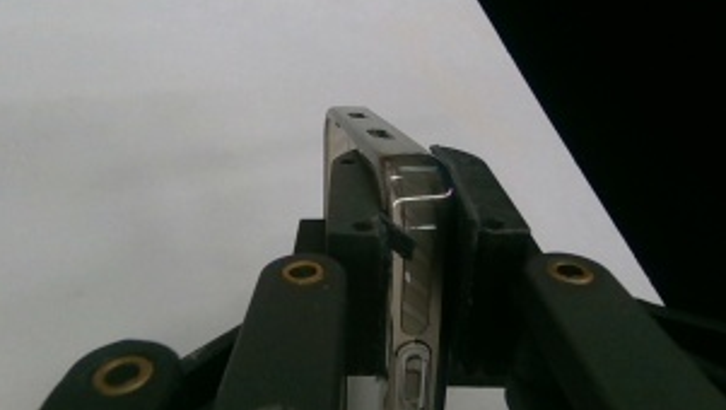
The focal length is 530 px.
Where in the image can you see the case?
[358, 133]

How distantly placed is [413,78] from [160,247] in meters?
0.23

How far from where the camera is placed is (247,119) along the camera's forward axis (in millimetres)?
273

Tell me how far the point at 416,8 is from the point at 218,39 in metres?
0.21

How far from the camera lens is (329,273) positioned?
0.07 meters

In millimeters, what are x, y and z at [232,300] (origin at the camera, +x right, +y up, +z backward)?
(-56, -41, -226)

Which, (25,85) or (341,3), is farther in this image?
(341,3)

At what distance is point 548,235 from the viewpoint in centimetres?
40.4

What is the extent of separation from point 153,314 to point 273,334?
0.16 m

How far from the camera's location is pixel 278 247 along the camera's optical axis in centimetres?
25.2

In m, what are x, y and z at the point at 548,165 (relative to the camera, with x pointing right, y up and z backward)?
(0.159, 0.034, -0.451)

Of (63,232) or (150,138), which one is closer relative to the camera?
(63,232)

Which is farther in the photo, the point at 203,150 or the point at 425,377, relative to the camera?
the point at 203,150

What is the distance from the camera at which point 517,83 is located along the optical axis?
484 millimetres

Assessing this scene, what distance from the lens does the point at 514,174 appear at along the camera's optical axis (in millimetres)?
413

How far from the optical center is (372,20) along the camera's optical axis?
1.262ft

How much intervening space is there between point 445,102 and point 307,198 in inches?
6.66

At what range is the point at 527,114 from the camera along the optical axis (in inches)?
18.43
